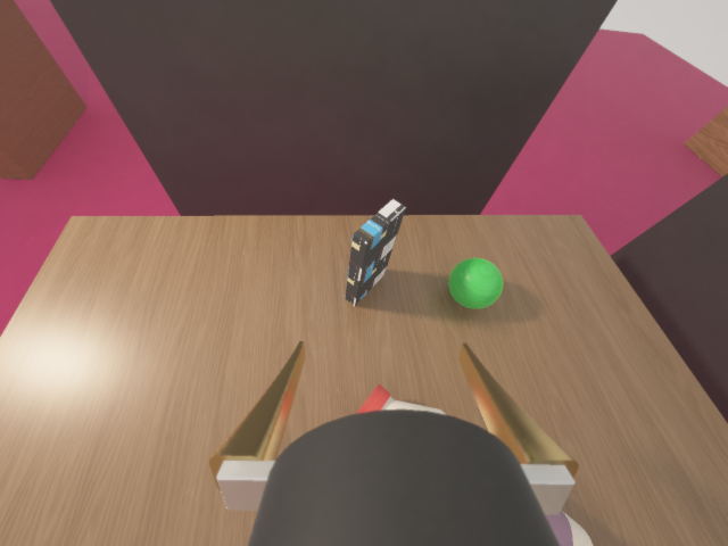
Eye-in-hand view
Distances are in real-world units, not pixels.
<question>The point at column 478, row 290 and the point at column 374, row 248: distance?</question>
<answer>approx. 12.3 cm</answer>
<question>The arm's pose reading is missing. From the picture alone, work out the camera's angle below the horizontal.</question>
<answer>approx. 57 deg</answer>
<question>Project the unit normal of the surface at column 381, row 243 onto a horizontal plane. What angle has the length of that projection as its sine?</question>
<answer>approx. 90 deg</answer>
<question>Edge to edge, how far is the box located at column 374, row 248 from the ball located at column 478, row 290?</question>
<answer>approx. 7.1 cm</answer>
